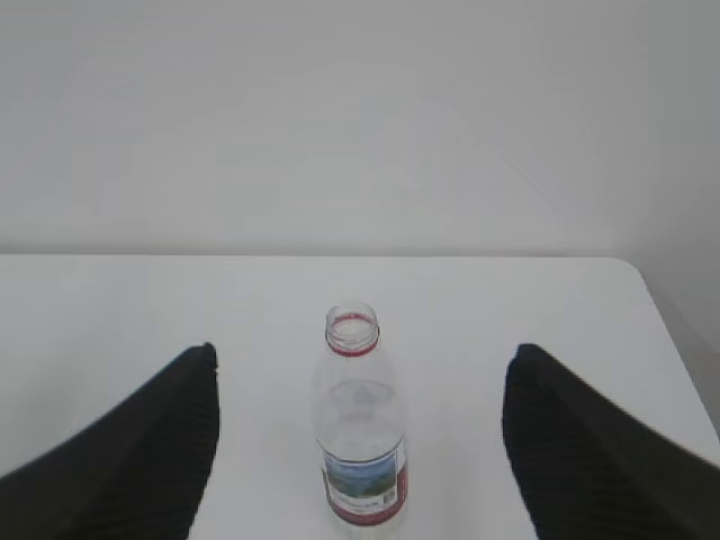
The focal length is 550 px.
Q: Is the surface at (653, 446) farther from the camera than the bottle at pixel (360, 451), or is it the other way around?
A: bottle at pixel (360, 451)
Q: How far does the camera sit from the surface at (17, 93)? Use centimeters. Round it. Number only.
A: 58
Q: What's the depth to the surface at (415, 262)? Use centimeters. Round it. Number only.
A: 65
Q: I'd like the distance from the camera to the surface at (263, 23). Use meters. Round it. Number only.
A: 0.52
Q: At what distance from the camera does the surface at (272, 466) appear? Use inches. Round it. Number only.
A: 18
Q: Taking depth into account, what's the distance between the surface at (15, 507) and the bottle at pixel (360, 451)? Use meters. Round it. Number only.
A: 0.29
